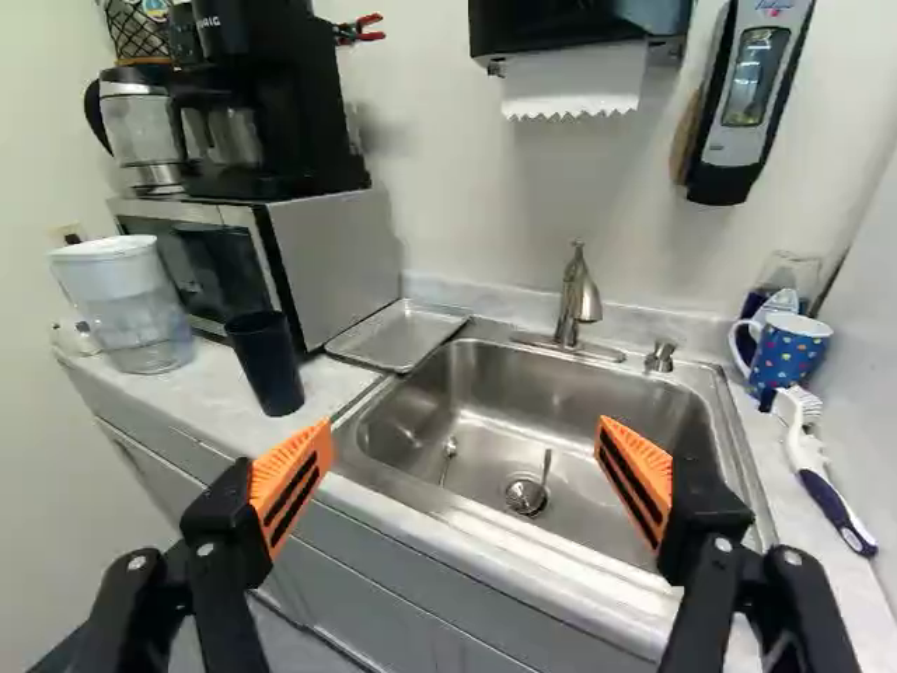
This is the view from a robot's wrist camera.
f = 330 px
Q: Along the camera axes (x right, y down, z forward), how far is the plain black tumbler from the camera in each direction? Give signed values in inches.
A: (-11.8, -1.0, 19.7)
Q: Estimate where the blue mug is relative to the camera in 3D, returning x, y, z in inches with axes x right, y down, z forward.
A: (20.7, -0.6, 20.3)
